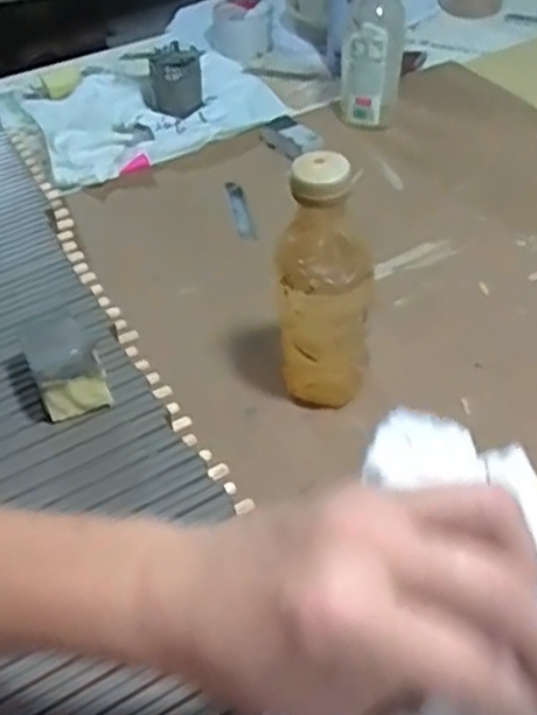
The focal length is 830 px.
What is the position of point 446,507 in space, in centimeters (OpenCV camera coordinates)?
(5.4, 4.5, 25.7)

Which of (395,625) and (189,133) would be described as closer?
(395,625)

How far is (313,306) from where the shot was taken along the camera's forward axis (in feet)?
1.927

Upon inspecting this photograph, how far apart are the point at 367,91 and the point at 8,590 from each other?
76.5 centimetres

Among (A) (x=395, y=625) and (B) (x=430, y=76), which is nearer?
(A) (x=395, y=625)

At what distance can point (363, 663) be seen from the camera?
0.765 feet

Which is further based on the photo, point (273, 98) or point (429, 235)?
point (273, 98)

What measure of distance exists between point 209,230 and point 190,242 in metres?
0.023

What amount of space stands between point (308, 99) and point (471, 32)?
12.45 inches

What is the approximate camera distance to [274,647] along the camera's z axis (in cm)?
23.7

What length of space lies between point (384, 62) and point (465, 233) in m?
0.212

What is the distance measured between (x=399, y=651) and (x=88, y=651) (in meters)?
0.108

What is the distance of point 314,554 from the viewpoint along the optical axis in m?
0.244

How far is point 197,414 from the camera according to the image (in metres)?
0.776

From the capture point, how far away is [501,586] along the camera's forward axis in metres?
0.241

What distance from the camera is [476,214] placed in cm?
84.5

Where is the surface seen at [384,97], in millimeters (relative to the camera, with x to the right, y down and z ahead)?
(130, -293, 928)

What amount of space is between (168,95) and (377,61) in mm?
255

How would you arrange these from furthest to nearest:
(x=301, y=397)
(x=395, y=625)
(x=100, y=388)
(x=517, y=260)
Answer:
(x=517, y=260) > (x=301, y=397) > (x=100, y=388) > (x=395, y=625)

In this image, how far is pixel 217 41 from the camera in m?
1.107

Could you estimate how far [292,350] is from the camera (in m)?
0.633

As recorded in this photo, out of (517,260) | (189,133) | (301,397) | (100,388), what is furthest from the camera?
(189,133)

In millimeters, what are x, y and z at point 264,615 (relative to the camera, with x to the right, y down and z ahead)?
(-1, 73, 239)
